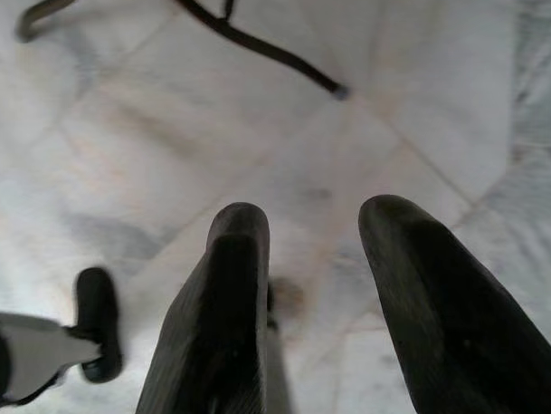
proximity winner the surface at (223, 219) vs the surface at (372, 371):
surface at (223, 219)
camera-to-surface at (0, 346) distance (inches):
14
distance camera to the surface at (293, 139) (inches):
26
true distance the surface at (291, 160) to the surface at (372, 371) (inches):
15
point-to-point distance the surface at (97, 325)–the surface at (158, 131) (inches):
14
